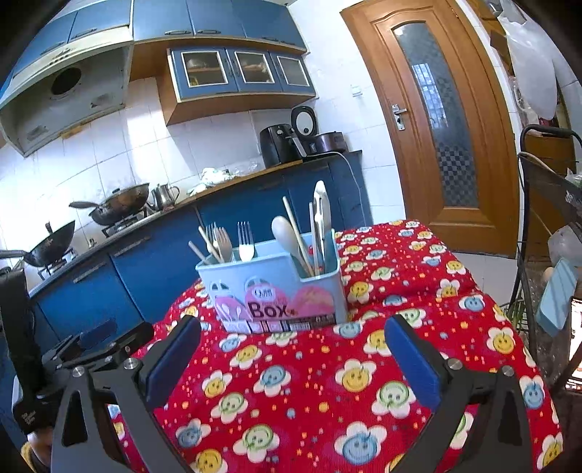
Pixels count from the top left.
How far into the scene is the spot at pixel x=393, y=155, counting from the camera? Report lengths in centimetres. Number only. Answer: 131.9
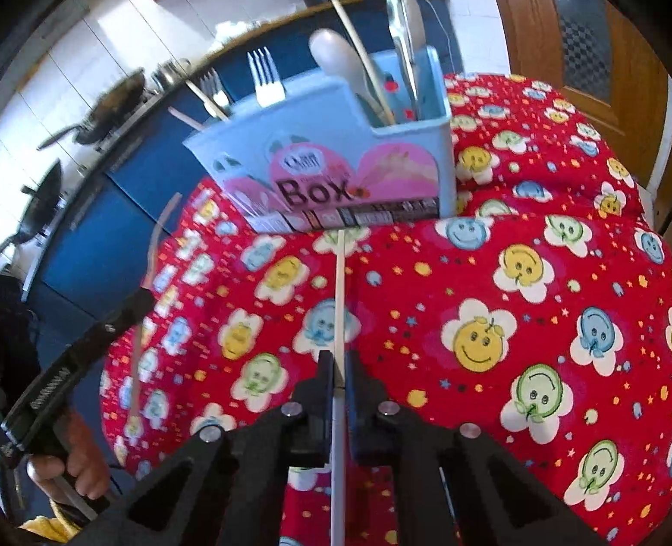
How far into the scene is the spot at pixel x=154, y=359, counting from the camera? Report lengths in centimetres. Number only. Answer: 21.3
